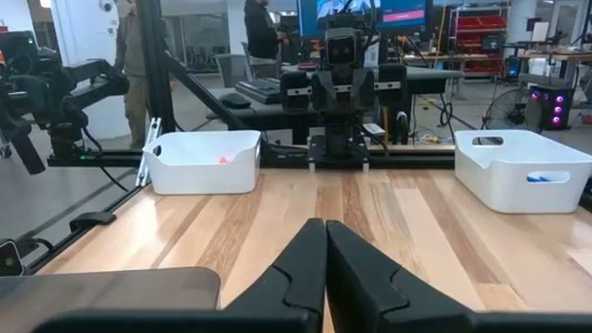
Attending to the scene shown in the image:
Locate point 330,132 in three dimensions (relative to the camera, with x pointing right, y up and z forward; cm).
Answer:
(7.0, 6.7, 75.2)

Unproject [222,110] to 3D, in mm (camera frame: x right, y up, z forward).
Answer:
(-149, 112, 755)

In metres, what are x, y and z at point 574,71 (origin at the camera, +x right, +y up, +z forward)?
(3.106, 1.056, 4.217)

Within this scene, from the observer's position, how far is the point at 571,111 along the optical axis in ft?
14.674

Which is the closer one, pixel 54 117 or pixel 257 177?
pixel 257 177

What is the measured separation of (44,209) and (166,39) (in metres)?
2.462

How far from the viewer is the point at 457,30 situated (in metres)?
4.590

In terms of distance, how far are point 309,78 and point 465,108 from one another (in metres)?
4.210

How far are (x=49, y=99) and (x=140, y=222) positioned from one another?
41.6cm

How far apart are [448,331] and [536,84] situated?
483.9 cm

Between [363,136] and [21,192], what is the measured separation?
3.124m

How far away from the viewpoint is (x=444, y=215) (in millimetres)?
553

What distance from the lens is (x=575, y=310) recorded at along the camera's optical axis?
1.166 feet

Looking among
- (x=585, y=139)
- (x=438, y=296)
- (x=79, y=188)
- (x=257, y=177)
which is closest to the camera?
(x=438, y=296)

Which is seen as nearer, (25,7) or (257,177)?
(257,177)

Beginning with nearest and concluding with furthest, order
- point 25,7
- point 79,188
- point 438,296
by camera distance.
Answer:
point 438,296 < point 79,188 < point 25,7

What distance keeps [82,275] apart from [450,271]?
0.367 meters

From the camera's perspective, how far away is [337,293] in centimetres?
8.3

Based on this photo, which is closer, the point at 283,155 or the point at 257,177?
the point at 257,177

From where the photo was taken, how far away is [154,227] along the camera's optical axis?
1.741 ft

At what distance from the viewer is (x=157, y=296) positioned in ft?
0.949

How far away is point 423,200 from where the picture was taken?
0.604 metres

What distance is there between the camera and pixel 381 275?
0.070 m
